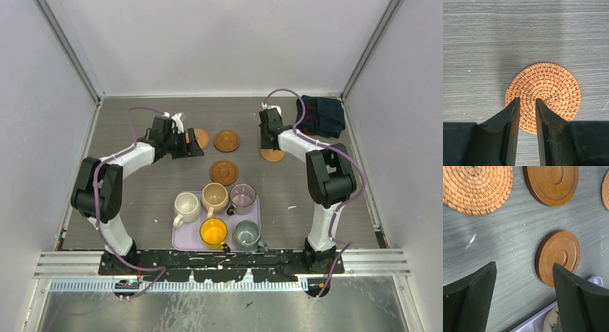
(1) the depth at point 474,17? Answer in a sentence.
Solution: The camera depth at point 474,17 is 6in.
(2) Need depth of point 462,25 from the camera. Answer in a sentence.
Solution: The camera sees point 462,25 at a depth of 6in.
(3) Is point 532,111 less than 9in away from where the picture was taken? (yes/no)
Solution: yes
(4) Need depth of point 583,27 from the camera. Answer in a sentence.
Solution: The depth of point 583,27 is 7in.
